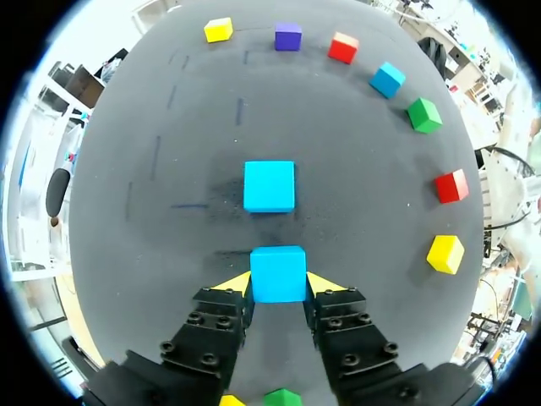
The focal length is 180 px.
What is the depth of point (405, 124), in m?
0.148
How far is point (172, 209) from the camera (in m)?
0.132
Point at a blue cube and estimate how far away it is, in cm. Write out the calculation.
Position in the image: (269, 179)
Opposite edges: (244, 186), (293, 186)
Apparent size = 293 - 244 = 49 px
Real size: about 3.0 cm
Depth = focal length * real size / apparent size = 180 * 3.0 / 49 = 11.0 cm
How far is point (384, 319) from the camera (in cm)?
12.4
